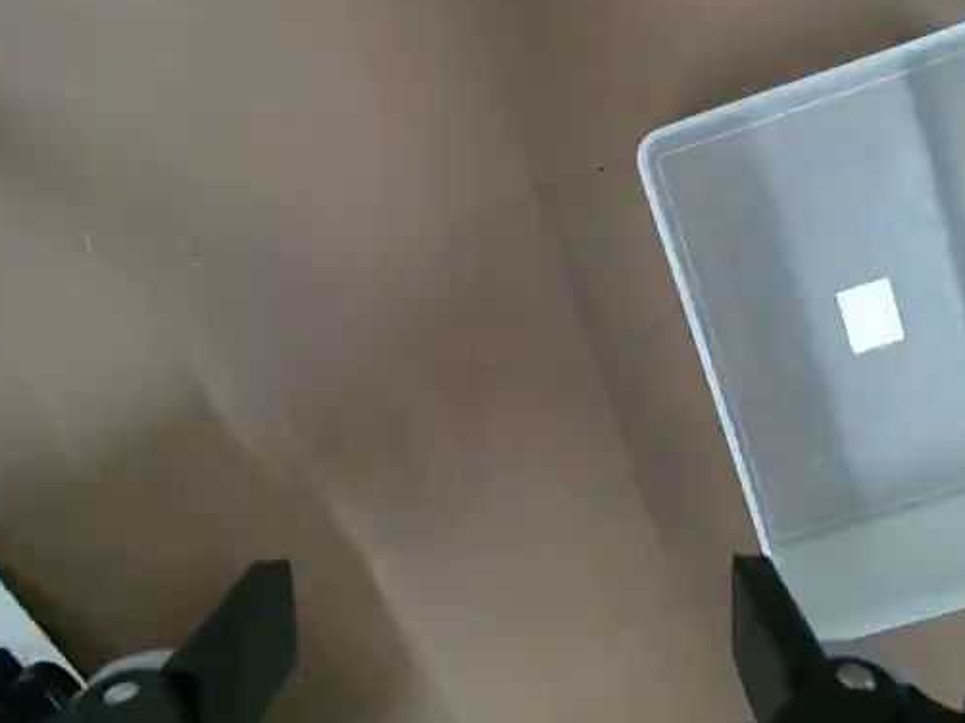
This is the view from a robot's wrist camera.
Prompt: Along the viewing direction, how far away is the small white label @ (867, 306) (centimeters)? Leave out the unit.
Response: 50.1

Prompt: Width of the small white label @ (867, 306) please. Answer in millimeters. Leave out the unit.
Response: 36

